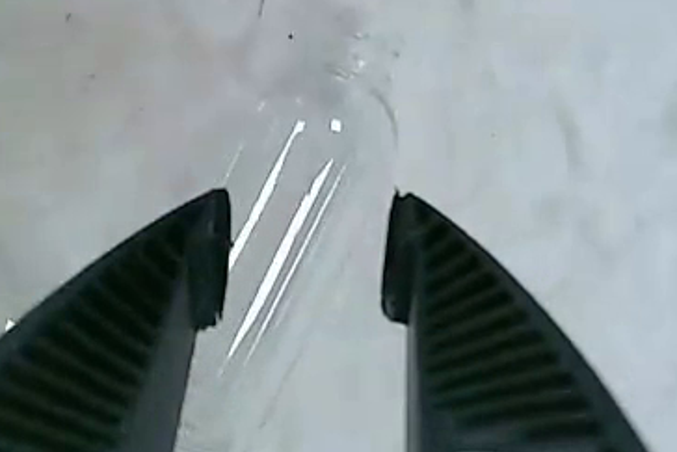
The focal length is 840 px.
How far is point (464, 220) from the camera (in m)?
0.230
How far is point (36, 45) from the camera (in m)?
0.244
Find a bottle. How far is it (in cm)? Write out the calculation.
Position in the image: (307, 177)
Endpoints: (268, 415), (329, 58)
Size in pixels = √((329 − 268)² + (415 − 58)²) = 362 px
Physical size ≈ 10.1 cm
Depth = focal length × physical size / size in pixels = 840 × 10.1 / 362 = 23.4 cm
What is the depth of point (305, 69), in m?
0.237
